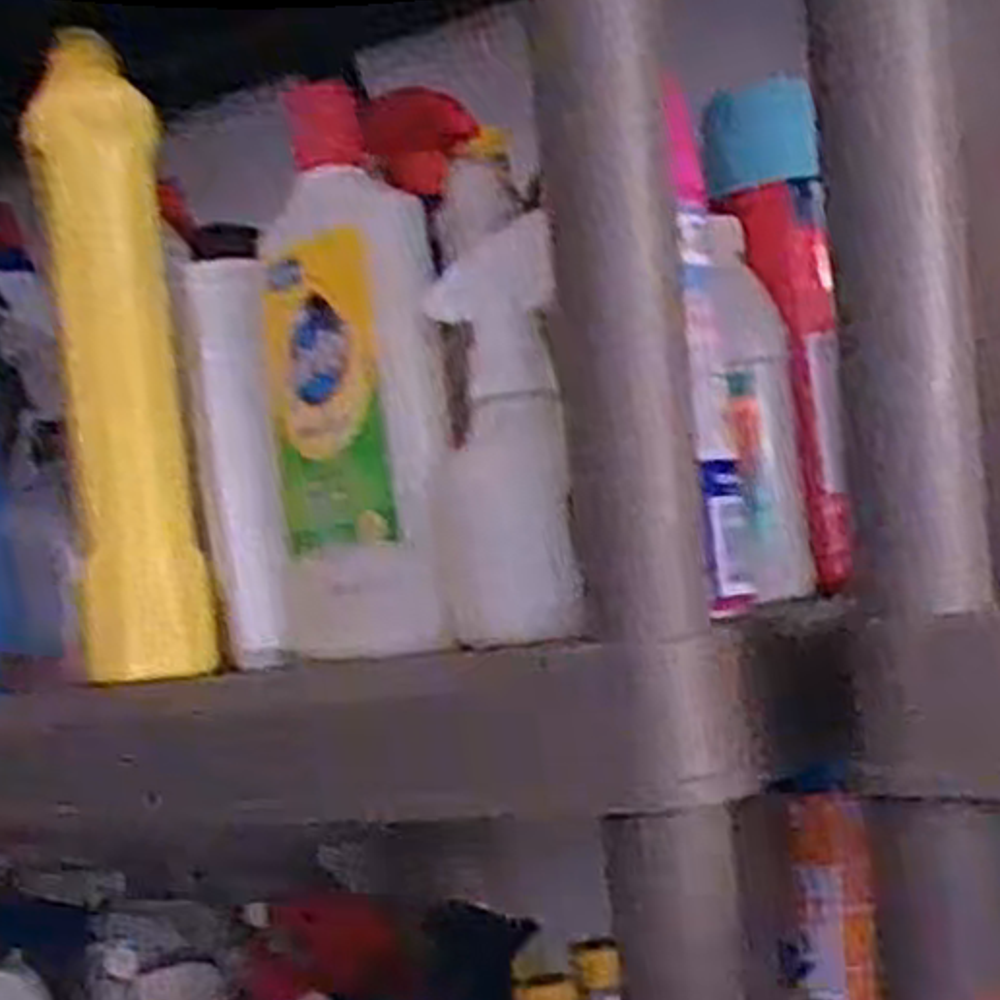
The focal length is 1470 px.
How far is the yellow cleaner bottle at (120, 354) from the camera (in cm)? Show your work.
Endpoints: (75, 27), (153, 680)
Real size ≈ 28.5 cm
Size in pixels = √((153 − 75)² + (680 − 27)²) = 658 px
Distance from the camera = focal length × real size / size in pixels = 1470 × 28.5 / 658 = 63.7 cm
